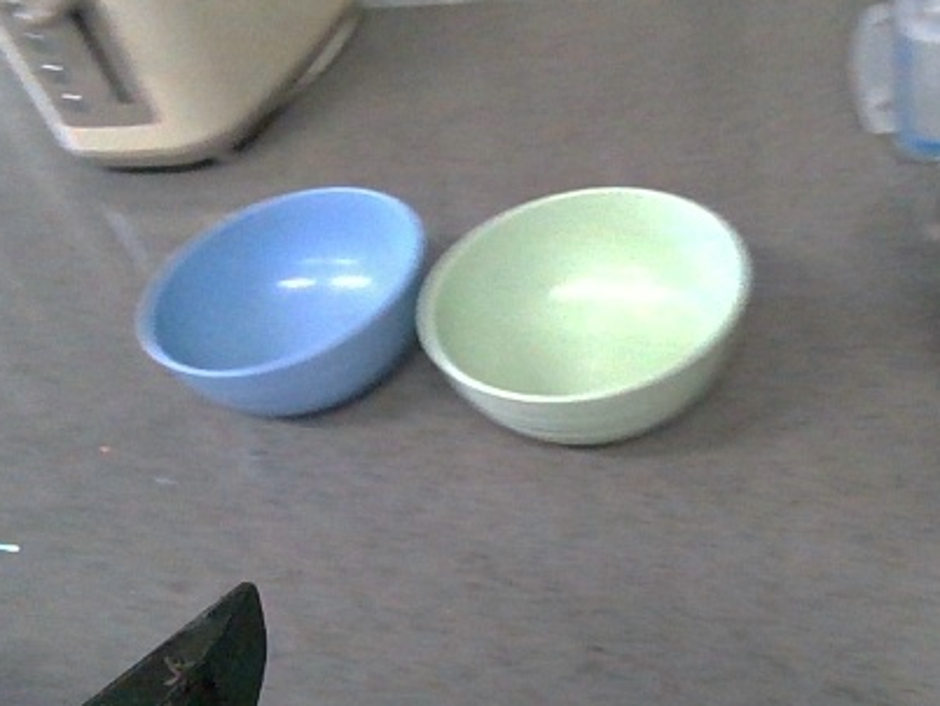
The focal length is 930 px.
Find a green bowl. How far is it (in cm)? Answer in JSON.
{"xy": [585, 309], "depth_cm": 42.3}
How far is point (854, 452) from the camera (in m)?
0.352
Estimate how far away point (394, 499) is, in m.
0.406
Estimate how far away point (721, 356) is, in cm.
37.5
